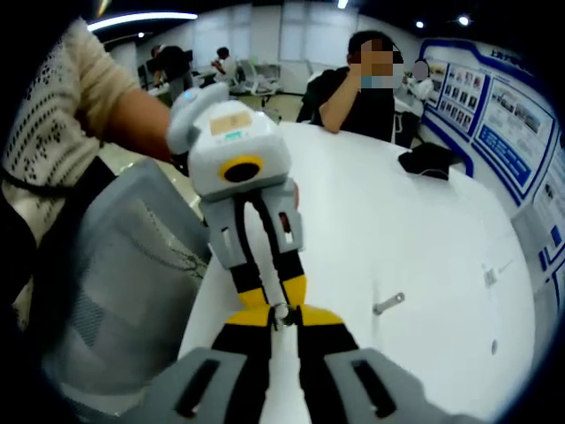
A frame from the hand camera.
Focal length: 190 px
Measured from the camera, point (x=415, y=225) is 31.0 centimetres away.
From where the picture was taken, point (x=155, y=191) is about 18.2 centimetres away.
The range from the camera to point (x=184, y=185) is 157.8 centimetres.
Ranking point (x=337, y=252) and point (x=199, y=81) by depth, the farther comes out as point (x=199, y=81).
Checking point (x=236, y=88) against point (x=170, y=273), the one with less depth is point (x=170, y=273).
